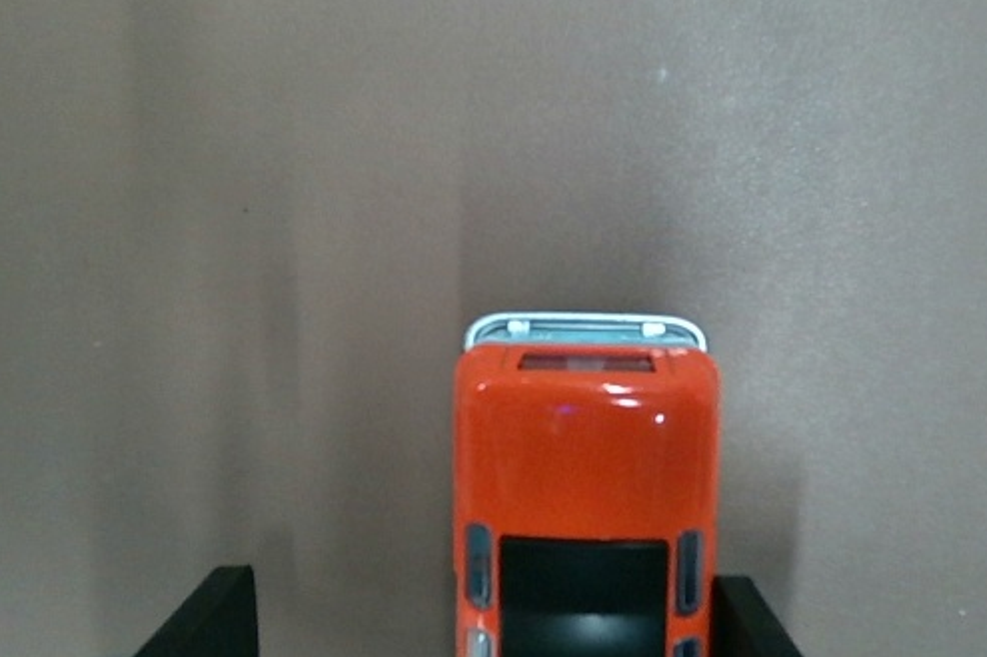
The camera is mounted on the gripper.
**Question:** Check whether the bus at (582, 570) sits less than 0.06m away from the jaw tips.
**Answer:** yes

